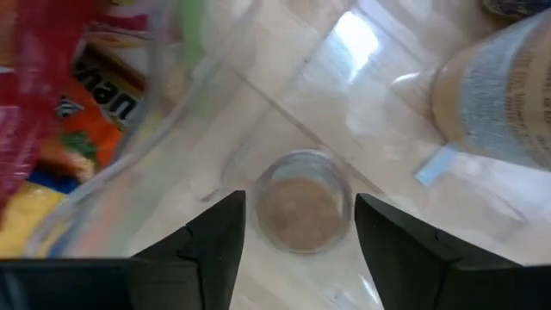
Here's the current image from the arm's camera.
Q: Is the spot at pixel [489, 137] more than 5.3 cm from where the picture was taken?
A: yes
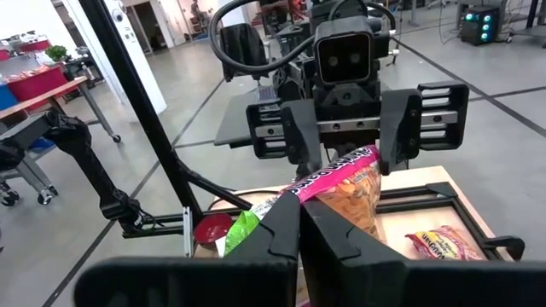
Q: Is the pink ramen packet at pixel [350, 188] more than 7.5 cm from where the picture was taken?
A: yes
